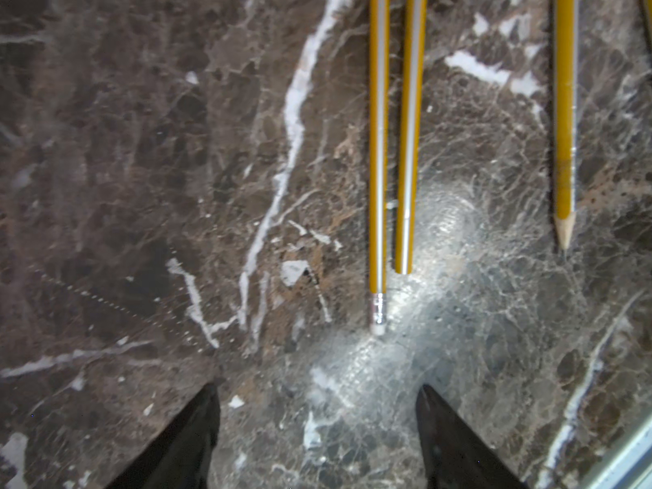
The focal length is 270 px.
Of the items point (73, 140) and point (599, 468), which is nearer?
point (73, 140)

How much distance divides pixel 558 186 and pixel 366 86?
0.297 feet

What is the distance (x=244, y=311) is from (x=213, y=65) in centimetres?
10.4

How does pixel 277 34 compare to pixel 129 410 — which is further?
pixel 129 410

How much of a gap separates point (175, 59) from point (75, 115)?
2.04 inches

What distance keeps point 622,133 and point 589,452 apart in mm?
145

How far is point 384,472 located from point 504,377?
0.078 meters

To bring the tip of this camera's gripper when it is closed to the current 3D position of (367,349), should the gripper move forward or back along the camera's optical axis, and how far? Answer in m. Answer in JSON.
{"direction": "forward", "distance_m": 0.041}

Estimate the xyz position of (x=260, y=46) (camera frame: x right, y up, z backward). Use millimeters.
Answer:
(-28, 78, -115)

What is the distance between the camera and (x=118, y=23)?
0.113m

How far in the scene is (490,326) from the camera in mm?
134

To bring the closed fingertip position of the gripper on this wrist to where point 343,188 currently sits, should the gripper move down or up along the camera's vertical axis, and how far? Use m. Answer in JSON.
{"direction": "up", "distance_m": 0.074}

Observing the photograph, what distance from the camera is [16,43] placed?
0.375 ft

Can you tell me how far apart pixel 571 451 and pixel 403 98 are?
184mm

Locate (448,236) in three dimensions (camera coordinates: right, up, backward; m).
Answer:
(0.056, 0.003, -0.127)

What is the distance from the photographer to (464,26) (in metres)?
0.114

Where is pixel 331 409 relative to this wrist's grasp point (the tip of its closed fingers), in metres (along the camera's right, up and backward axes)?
(0.006, -0.029, -0.046)

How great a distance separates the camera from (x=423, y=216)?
12.6 cm

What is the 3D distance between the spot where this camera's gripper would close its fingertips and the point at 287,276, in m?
0.053

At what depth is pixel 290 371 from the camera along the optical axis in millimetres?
138

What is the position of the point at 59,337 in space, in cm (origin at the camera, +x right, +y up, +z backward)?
(-13.8, -4.5, -13.6)

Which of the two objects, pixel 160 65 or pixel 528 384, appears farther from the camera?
pixel 528 384

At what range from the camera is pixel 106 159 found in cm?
12.2

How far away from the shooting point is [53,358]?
0.452 feet

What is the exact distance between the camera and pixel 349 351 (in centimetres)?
13.6
